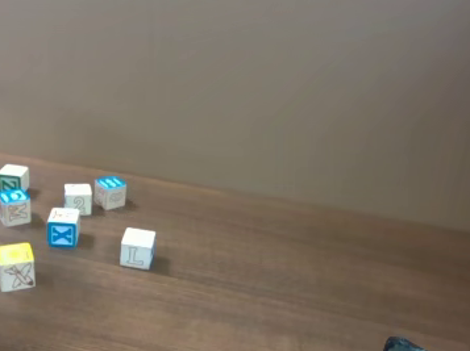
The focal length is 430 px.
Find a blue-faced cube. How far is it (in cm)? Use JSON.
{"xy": [62, 222], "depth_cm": 44.1}
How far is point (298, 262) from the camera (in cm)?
47.7
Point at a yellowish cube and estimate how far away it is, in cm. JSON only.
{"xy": [15, 255], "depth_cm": 37.6}
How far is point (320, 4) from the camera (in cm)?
51.6
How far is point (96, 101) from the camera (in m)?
0.611
